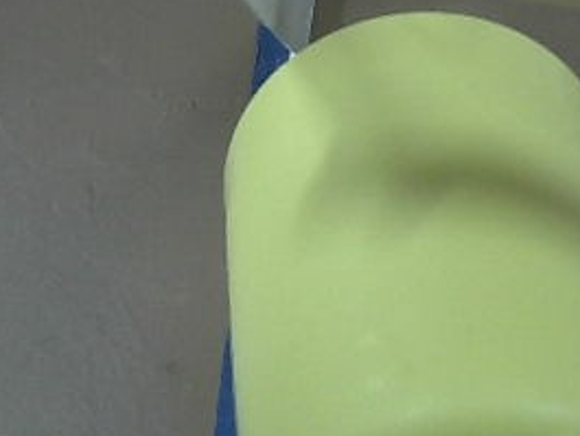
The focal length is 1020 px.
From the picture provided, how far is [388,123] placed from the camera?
15.2 cm

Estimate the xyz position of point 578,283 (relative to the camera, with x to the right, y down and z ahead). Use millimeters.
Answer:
(39, 9, 134)

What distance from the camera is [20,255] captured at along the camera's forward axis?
0.943 ft

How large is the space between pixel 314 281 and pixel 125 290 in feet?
0.51

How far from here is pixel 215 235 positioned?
11.15 inches

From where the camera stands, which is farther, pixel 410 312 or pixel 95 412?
pixel 95 412

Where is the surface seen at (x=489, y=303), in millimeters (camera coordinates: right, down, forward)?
(25, 11, 128)

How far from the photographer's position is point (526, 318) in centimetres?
12.7

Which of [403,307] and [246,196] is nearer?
[403,307]

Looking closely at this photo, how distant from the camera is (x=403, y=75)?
158 mm

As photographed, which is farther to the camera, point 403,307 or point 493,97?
point 493,97

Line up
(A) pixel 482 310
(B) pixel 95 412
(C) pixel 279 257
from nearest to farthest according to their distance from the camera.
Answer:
(A) pixel 482 310
(C) pixel 279 257
(B) pixel 95 412

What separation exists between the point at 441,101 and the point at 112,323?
0.521 feet

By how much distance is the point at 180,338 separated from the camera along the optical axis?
28.6 cm

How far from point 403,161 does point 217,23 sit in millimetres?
145

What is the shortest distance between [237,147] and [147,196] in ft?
0.37

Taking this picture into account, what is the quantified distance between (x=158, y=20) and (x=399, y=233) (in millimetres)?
161

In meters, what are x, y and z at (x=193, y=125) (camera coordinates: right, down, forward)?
(-0.026, -0.025, 0.281)

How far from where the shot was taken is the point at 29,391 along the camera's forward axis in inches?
11.43

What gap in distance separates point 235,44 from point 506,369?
0.572 feet

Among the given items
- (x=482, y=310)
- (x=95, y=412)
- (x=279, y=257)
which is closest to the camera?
(x=482, y=310)

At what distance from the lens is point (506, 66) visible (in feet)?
0.53

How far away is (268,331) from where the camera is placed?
14.3 centimetres
